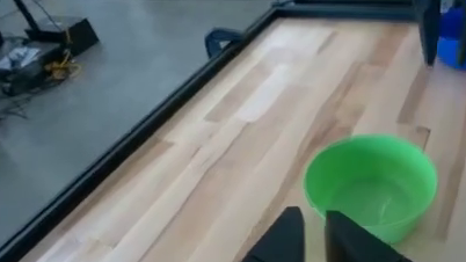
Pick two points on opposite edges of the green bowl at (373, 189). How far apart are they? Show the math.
True span ~ 11.6 cm
Opposite edges: (313, 158), (429, 204)
Apparent span = sqrt((429 - 313)**2 + (204 - 158)**2) = 125 px
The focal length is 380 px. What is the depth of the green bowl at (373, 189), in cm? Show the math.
Distance from the camera = focal length * true span / apparent span = 380 * 11.6 / 125 = 35.3 cm
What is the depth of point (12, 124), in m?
2.50
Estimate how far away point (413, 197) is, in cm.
36.8
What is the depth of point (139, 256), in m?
0.38
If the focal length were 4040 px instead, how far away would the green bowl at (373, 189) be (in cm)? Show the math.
Distance from the camera = focal length * true span / apparent span = 4040 * 11.6 / 125 = 374.9 cm
